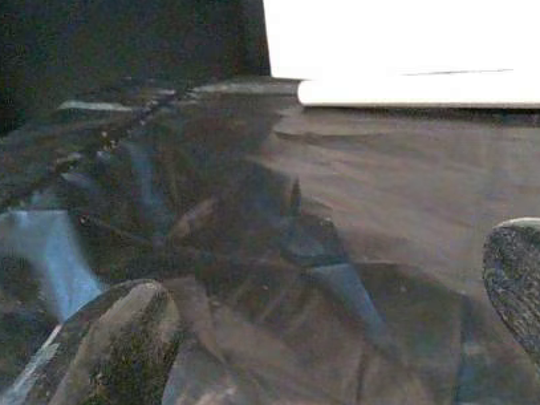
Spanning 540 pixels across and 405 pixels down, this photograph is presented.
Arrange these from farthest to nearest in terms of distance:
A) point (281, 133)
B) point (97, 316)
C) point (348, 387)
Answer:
point (281, 133) > point (348, 387) > point (97, 316)

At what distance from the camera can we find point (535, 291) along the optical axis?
0.09m

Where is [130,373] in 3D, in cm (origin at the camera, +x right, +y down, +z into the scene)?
(-2.0, 2.5, 7.9)

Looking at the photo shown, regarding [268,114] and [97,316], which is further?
[268,114]

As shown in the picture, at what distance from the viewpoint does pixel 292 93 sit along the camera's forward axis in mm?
612

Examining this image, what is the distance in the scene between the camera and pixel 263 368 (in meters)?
0.22

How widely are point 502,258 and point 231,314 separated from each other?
177mm

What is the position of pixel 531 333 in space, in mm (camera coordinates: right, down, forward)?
(45, 22, 90)

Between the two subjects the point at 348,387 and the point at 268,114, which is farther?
the point at 268,114

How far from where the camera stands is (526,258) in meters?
0.09

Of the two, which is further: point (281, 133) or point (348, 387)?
point (281, 133)

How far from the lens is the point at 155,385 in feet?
0.29

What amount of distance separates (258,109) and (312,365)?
15.38 inches

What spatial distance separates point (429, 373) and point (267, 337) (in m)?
0.07

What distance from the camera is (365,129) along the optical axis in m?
0.48

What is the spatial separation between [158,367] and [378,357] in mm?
149

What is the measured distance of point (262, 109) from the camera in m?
0.57

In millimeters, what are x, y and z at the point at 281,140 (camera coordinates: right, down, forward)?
(11, -55, 477)

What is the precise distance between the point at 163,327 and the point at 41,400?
0.03 metres

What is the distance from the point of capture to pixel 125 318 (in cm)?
8.2

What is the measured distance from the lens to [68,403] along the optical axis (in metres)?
0.06

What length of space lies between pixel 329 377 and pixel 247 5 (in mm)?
597

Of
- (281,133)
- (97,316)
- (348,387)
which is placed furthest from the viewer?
(281,133)
